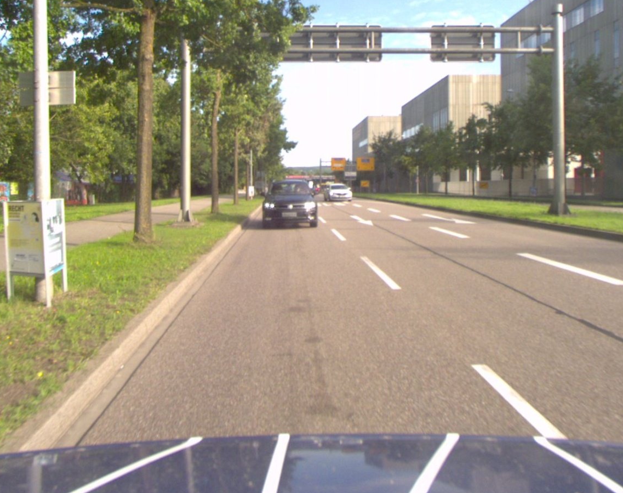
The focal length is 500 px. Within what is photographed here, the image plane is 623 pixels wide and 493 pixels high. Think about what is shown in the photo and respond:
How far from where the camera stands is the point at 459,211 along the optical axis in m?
22.2

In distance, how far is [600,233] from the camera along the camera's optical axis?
12.7 m

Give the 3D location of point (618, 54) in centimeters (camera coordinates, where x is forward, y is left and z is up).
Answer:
(4481, -2745, 1740)

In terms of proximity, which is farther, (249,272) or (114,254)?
(114,254)

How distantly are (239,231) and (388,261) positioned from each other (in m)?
6.79

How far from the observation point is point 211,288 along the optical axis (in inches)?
312

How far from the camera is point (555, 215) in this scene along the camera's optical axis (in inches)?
667

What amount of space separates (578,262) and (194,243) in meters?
7.99

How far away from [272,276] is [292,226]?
30.3 feet

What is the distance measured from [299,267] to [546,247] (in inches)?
236

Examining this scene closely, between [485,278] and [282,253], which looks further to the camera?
[282,253]

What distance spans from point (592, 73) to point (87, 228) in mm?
41350

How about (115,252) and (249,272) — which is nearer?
(249,272)

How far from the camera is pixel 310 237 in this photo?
1465cm

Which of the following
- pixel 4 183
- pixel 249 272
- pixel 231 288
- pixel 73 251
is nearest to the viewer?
pixel 231 288

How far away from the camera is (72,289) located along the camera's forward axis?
7.12 metres

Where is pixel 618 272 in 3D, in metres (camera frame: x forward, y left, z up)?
(8.77, -5.08, -0.38)

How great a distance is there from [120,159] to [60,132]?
7669mm

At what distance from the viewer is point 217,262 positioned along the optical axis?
34.3 ft

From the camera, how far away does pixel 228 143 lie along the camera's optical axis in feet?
104

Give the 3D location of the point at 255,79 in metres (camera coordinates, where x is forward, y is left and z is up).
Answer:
(12.17, 1.49, 4.25)

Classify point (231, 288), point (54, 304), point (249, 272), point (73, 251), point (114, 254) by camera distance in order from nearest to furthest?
point (54, 304) → point (231, 288) → point (249, 272) → point (114, 254) → point (73, 251)

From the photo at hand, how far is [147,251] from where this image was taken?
9906 mm
